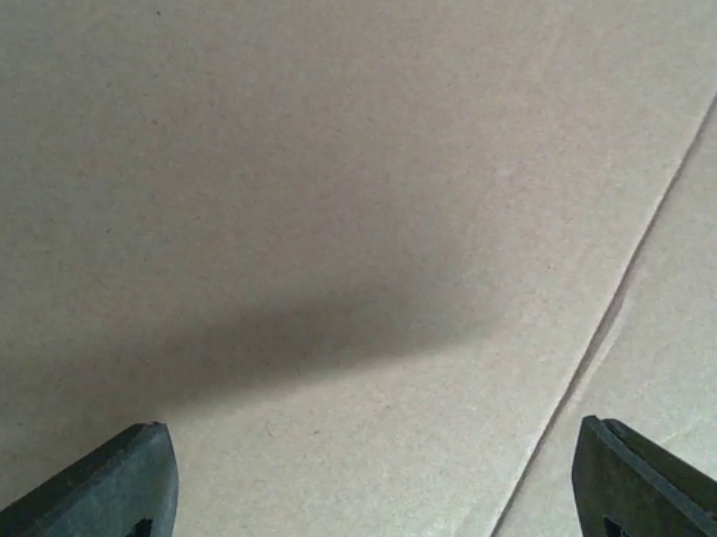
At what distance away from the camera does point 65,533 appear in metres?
0.07

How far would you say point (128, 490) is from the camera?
80mm

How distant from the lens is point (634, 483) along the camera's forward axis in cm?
7.4

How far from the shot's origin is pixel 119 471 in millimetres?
78

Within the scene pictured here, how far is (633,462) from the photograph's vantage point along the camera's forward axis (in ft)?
0.25
